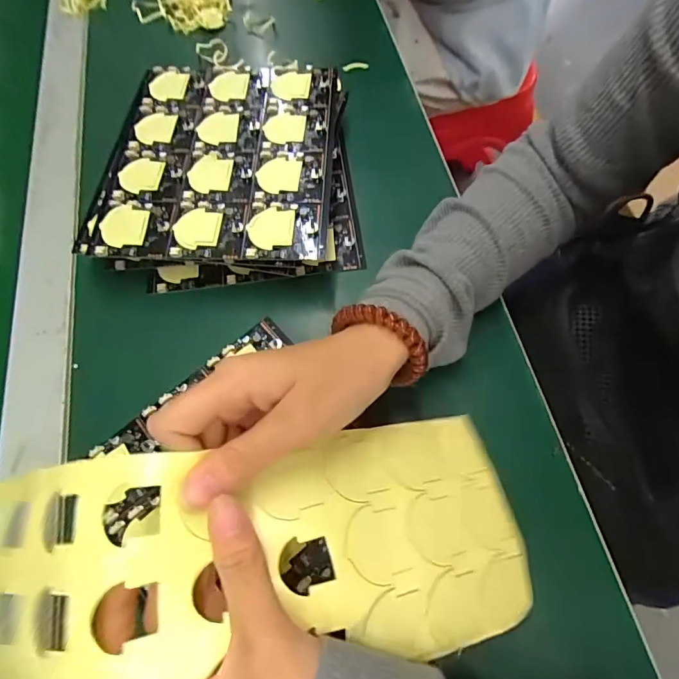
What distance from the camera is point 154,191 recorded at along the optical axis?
0.312m

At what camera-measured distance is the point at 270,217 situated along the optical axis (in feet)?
0.974

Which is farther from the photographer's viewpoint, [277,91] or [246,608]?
[277,91]

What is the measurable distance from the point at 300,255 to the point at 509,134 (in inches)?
30.17

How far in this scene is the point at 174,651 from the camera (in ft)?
0.527

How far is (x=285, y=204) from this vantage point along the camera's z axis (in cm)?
30.1

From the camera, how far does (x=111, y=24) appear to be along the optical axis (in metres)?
0.473

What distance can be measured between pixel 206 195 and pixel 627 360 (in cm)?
31.3

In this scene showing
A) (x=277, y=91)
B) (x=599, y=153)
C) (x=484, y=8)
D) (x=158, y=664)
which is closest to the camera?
(x=158, y=664)

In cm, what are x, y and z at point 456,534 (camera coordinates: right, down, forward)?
(5.9, 9.8, 22.2)

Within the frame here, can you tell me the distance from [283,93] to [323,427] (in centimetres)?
27.9

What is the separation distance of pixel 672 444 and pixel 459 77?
599mm

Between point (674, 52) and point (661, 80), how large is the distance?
12 mm

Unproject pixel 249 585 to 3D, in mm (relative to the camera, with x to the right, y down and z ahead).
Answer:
(-34, 93, 167)

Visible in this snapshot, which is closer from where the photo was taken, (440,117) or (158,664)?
(158,664)

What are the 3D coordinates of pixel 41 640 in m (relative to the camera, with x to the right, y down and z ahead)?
(-0.111, 0.112, 0.164)

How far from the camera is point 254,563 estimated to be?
6.78 inches

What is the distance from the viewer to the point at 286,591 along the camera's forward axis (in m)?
0.180

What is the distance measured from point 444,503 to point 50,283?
1.029 ft

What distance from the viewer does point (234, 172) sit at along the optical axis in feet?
1.039

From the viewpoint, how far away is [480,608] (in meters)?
0.213

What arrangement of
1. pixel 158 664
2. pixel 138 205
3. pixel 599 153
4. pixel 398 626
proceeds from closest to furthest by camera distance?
pixel 158 664 < pixel 398 626 < pixel 599 153 < pixel 138 205

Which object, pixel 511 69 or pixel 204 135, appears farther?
pixel 511 69
